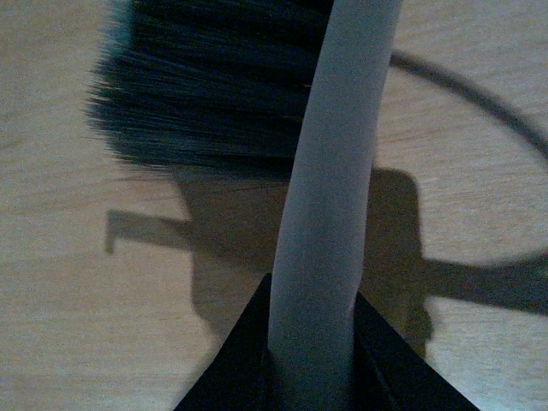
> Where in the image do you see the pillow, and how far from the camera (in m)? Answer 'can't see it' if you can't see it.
can't see it
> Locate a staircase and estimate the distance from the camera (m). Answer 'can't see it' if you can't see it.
can't see it
> What's the distance between point (253, 391) and point (44, 396)? Tell me briefly.
The estimated distance from point (44, 396) to point (253, 391) is 0.164 m.
> What distance is the brush near (333, 170) from the camera at? Use a full sentence. Answer 'can't see it' if you can't see it.
The camera is separated from the brush near (333, 170) by 0.078 m.
